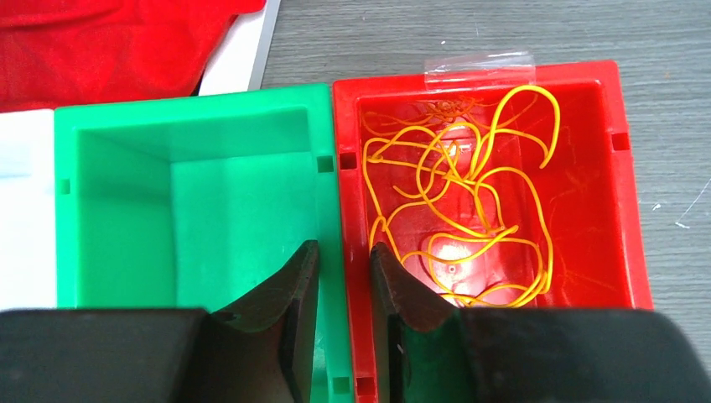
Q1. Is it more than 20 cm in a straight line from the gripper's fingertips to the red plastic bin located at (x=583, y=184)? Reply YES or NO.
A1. NO

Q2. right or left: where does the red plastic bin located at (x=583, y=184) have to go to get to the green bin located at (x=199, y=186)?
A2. left

